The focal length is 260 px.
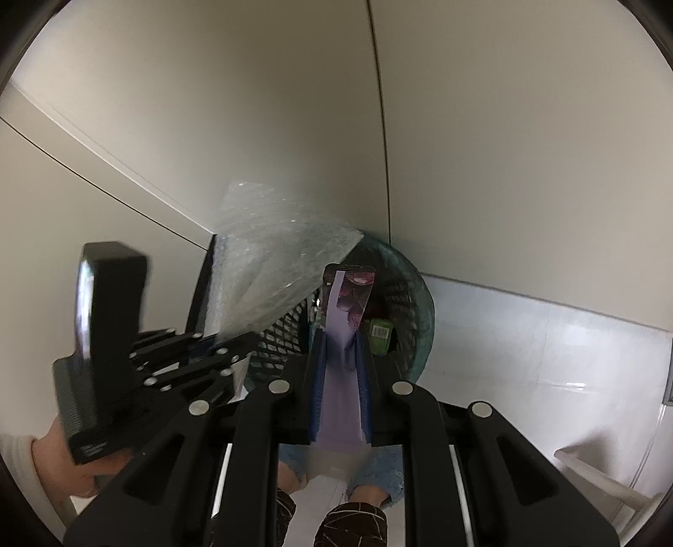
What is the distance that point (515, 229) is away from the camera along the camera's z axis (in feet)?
0.70

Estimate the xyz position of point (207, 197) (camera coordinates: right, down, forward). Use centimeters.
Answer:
(-21.3, -12.1, 35.8)

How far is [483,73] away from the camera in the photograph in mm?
83

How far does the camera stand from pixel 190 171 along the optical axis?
0.906 ft

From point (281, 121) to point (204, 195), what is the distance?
0.829 ft

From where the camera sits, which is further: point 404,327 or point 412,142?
point 404,327

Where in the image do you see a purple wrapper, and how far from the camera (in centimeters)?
(347, 310), 12.9 centimeters

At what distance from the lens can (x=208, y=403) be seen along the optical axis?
0.06m

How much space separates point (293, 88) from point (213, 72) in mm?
59

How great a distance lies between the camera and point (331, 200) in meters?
0.28

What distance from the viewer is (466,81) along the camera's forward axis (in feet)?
0.30

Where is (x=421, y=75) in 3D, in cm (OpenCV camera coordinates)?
(4.0, -10.1, 10.0)

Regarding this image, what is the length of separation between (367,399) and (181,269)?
0.58 meters

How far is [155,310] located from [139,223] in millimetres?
195

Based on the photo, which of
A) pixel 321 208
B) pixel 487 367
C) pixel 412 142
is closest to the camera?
pixel 412 142

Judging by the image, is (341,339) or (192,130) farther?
(192,130)

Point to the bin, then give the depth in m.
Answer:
[413,310], 0.320 m

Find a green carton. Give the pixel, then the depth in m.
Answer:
(381, 333), 0.486 m

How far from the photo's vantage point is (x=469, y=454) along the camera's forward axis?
0.05 meters

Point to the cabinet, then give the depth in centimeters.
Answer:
(505,147), 12.5 centimeters

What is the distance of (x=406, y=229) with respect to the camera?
30.1 centimetres
